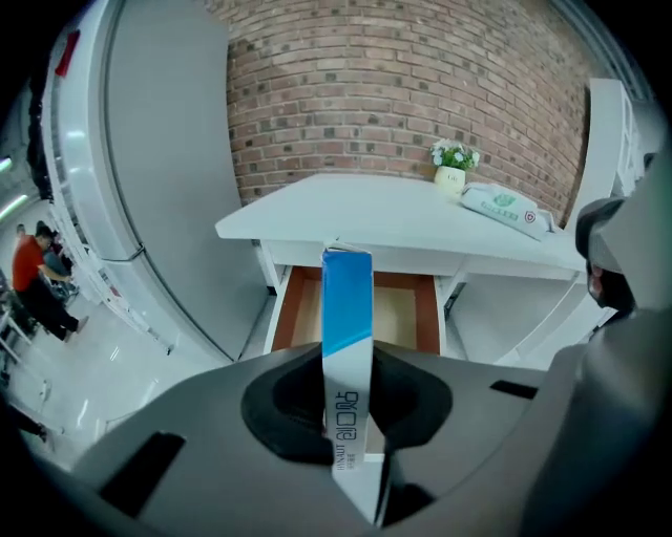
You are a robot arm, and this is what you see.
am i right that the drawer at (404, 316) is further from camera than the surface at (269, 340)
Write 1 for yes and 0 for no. 1
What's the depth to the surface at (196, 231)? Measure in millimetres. approximately 425 millimetres
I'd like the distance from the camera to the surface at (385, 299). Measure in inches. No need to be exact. approximately 14 inches
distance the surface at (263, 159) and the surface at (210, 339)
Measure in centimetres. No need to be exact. approximately 78 centimetres
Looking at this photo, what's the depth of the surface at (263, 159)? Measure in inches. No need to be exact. approximately 23 inches
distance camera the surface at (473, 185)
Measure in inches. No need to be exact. approximately 8 inches
